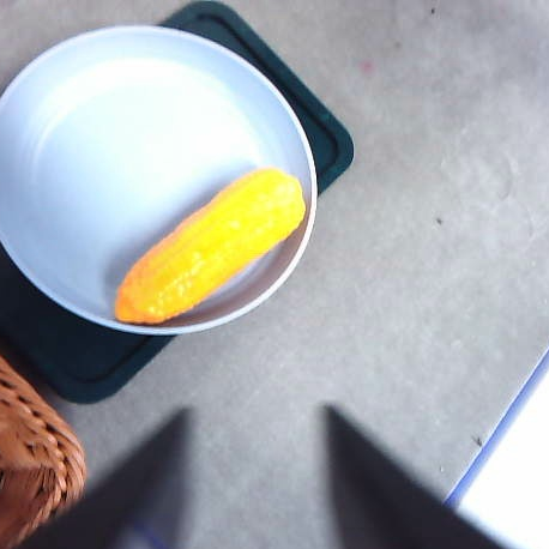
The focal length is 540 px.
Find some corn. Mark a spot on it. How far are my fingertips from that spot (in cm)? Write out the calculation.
Where the fingertips would meet: pixel (262, 419), depth ≈ 12.3 cm
Corn: pixel (211, 246), depth ≈ 31.7 cm
Forward = object depth - fingertip depth = 31.7 - 12.3 = 19.4 cm
Right of the fingertips ≈ -2.8 cm
Down from the fingertips ≈ -5.4 cm
Total distance = √(forward² + right² + down²) = √(19.4² + (-2.8)² + (-5.4)²) = 20.3 cm
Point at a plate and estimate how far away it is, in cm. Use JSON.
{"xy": [83, 144], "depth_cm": 35.7}
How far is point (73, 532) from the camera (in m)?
0.074
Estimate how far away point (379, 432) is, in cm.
37.0
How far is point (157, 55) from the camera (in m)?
0.370
